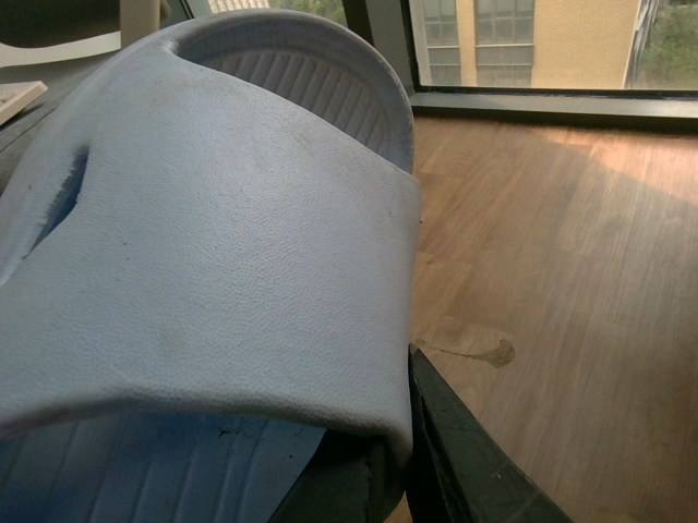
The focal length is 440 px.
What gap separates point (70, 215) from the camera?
0.069m

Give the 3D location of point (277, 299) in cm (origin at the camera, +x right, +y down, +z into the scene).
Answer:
(-1.0, 0.5, 6.4)

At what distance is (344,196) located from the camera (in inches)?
3.14

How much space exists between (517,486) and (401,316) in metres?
0.034

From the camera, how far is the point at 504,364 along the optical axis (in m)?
0.638

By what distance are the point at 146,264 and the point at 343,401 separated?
0.035 metres

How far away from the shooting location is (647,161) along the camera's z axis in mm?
852

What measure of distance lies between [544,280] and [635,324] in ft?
0.470

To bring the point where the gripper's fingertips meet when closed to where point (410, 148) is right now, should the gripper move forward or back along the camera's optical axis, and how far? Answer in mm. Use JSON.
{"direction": "forward", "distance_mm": 44}

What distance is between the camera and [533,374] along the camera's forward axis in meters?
0.619

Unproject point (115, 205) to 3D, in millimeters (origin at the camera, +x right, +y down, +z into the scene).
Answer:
(-36, -10, 67)

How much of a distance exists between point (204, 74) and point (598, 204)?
34.78 inches

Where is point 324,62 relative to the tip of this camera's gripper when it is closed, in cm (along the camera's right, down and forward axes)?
(-1.6, -8.4, 3.0)

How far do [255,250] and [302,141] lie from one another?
2.6 cm

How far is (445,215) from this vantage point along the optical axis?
887 mm

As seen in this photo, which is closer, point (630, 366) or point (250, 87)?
point (250, 87)

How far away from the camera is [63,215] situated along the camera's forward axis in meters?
0.076

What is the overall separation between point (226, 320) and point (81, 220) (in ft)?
0.099

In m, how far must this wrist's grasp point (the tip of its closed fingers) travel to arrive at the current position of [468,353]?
0.598

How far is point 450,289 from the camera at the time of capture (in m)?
0.753

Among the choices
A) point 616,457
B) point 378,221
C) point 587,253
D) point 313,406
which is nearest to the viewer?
point 313,406

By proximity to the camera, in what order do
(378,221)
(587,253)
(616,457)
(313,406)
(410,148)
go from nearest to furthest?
1. (313,406)
2. (378,221)
3. (410,148)
4. (616,457)
5. (587,253)

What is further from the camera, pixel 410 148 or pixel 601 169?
pixel 601 169

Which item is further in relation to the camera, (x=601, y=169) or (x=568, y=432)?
(x=601, y=169)

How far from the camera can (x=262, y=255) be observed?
6.6cm

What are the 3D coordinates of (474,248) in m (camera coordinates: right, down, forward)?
(0.233, -0.035, 0.803)

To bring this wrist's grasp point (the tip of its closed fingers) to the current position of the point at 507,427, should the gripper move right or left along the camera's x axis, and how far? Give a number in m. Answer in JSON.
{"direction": "right", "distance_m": 0.202}
